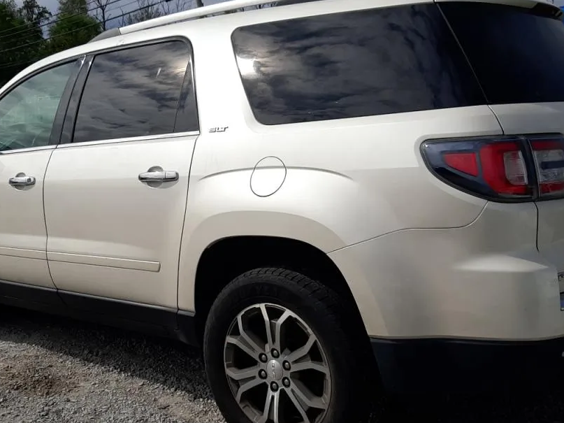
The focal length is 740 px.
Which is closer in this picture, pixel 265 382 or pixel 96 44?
pixel 265 382

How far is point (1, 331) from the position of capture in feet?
16.4

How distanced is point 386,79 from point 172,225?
1148 millimetres

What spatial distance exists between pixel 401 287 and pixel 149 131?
5.05 feet

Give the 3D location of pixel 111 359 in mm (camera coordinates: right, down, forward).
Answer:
(-1021, 887, 4367)

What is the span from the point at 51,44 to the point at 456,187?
76.5m

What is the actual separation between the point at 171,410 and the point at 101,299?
66 centimetres

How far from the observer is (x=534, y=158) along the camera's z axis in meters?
2.52

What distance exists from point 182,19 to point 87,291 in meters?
1.45

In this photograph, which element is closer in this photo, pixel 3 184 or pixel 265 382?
pixel 265 382

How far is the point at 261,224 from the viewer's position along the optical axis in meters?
2.88

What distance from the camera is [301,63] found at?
3.03 metres

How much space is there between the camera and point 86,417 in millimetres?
3558

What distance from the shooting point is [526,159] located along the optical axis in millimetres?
2504

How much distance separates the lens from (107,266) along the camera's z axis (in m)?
3.60

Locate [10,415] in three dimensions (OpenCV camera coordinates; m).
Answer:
(-1.35, 1.01, 3.61)

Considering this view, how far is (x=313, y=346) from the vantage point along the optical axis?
9.28 feet

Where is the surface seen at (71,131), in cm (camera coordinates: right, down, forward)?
(-111, -42, 389)

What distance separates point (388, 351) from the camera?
8.60ft

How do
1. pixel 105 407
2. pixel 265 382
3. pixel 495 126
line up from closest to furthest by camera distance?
pixel 495 126 → pixel 265 382 → pixel 105 407

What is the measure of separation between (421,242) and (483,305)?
0.96ft

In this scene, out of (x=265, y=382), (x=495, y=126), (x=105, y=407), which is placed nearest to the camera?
(x=495, y=126)
